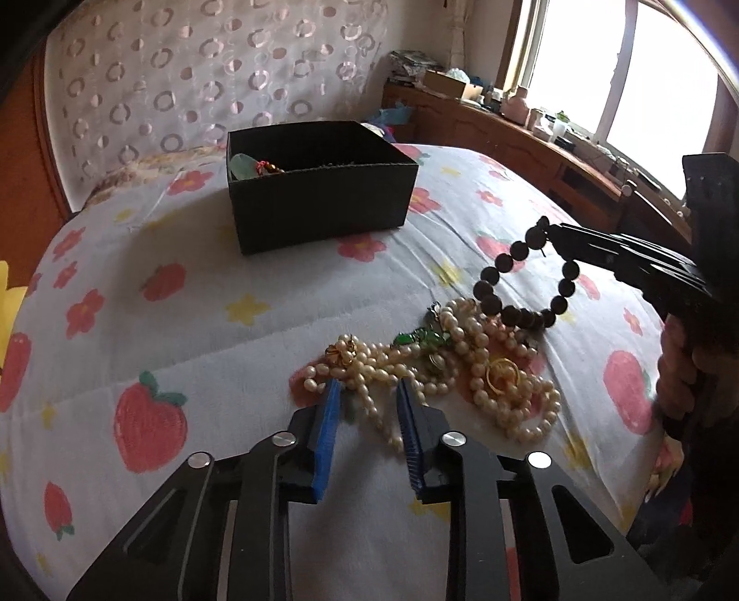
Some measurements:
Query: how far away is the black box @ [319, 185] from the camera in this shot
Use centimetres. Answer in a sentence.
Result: It's roughly 16.0 cm from the lens.
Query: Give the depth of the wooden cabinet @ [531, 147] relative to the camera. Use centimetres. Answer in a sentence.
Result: It's 101.6 cm away.
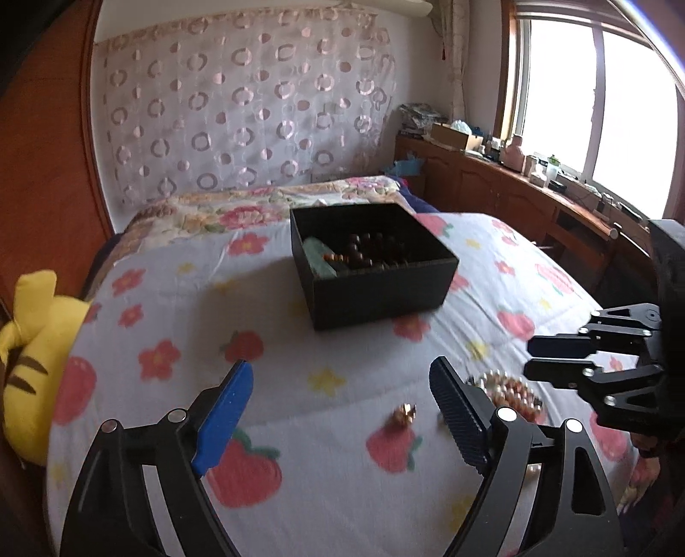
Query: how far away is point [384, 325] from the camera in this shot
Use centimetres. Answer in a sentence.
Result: It's roughly 22.3 cm from the lens.
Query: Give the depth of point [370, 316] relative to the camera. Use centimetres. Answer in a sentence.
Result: It's 21.9 cm away.
